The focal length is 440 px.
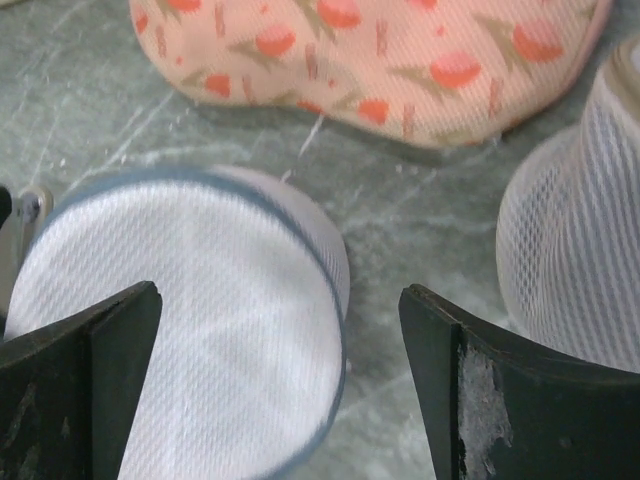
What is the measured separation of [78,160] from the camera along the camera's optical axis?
0.379 m

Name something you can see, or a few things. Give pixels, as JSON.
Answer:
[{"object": "white cone mesh bag", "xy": [604, 250]}]

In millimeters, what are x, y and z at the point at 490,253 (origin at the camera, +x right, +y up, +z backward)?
(113, -9, -295)

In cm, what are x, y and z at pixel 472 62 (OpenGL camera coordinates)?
(9.0, 10.6, -26.2)

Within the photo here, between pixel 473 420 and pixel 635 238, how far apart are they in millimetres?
138

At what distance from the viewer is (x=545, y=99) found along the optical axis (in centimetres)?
26.1

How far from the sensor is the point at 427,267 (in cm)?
30.5

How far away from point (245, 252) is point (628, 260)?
6.27 inches

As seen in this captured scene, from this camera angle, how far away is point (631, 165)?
179 mm

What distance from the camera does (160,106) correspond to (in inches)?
14.18

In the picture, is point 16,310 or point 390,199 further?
point 390,199

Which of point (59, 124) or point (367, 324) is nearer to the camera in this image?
point (367, 324)

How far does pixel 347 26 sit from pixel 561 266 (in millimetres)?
191

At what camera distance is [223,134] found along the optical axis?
34.5cm

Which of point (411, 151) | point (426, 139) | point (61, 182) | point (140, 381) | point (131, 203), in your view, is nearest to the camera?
point (140, 381)

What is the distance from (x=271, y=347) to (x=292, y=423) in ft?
0.115

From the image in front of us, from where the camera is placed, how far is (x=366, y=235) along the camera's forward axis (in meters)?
0.315

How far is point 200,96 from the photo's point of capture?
0.317 metres
